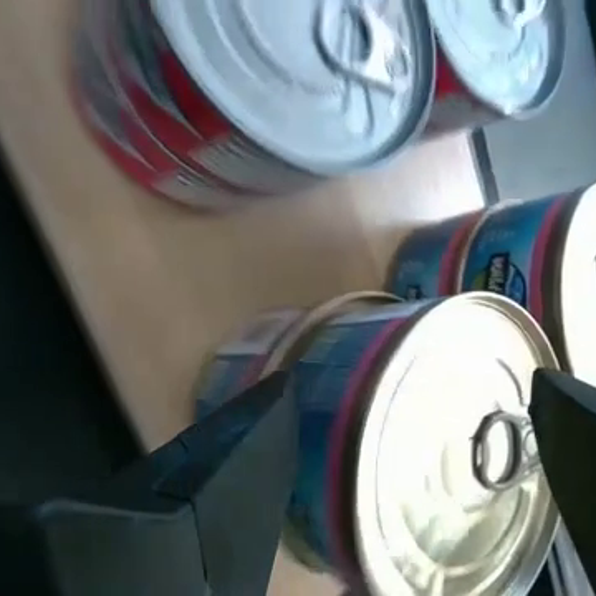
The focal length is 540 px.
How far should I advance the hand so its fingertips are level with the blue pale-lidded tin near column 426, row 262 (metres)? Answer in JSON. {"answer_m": 0.110}
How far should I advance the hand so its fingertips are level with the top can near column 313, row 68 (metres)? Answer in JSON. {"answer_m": 0.043}
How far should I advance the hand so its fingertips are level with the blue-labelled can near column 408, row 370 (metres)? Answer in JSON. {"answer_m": 0.006}
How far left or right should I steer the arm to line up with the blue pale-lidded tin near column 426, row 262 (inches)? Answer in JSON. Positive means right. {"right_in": 0.4}
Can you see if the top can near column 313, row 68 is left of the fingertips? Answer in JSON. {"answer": true}
